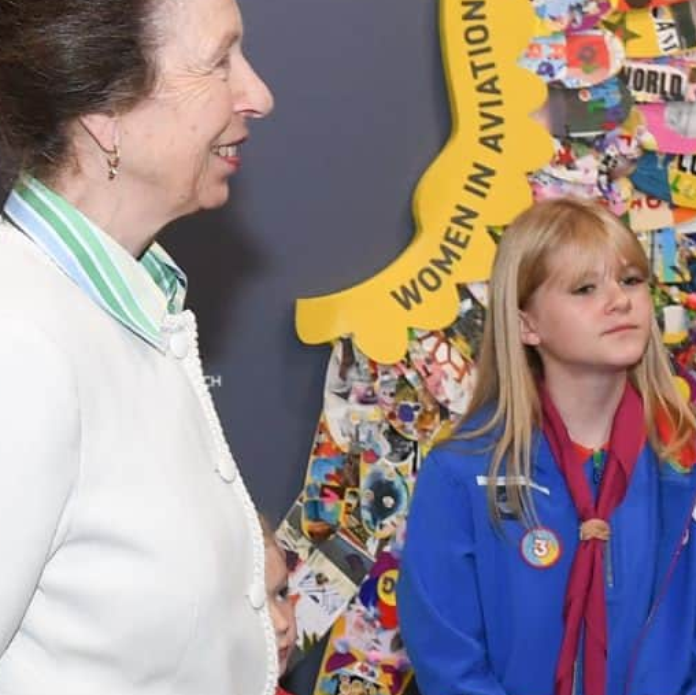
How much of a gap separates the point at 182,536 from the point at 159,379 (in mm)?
133

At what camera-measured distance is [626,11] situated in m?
2.77

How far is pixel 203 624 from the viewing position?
4.36 ft

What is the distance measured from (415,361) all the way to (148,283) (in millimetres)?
1287

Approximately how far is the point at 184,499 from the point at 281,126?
1.42 meters

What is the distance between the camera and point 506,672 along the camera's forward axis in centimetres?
228

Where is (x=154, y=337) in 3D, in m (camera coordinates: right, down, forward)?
(-0.14, -0.01, 1.40)

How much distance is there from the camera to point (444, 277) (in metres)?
2.71

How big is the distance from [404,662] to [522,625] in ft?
1.54

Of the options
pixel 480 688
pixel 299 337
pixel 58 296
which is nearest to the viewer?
pixel 58 296

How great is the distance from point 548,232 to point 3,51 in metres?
1.11

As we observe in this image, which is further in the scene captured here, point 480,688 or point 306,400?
point 306,400

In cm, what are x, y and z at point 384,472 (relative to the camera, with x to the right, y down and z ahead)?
(5, 17, 268)

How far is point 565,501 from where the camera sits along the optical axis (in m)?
2.30

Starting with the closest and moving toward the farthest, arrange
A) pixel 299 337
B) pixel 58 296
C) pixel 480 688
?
pixel 58 296, pixel 480 688, pixel 299 337

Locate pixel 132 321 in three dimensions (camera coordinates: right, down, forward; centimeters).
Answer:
(-16, -2, 139)

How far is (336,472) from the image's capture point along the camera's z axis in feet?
8.75

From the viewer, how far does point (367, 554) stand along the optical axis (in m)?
2.67

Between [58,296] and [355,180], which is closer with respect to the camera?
[58,296]

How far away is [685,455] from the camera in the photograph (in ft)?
7.66

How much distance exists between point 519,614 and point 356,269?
0.66m

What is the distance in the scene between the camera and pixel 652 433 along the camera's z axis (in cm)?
235

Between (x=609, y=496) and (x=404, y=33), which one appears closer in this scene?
(x=609, y=496)
